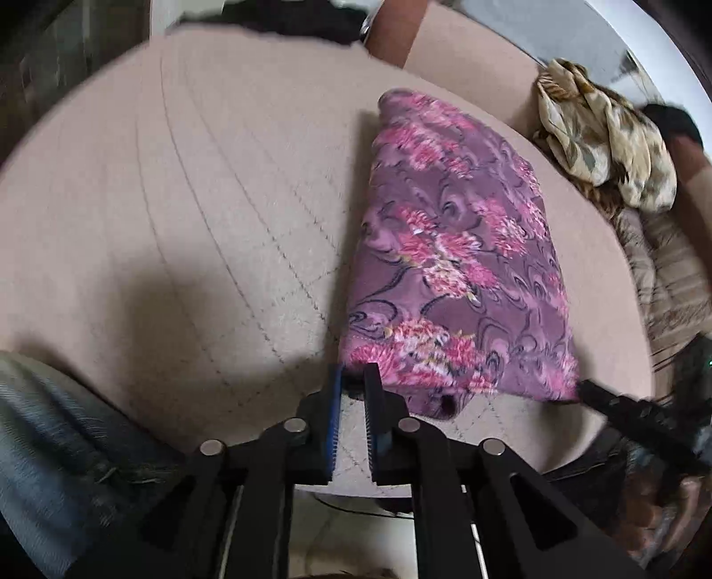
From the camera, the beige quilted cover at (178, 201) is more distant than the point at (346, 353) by 21 millimeters.
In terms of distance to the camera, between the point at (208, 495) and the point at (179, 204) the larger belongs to the point at (179, 204).
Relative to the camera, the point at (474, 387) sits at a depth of 129 millimeters.
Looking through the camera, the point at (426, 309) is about 140 millimeters away.
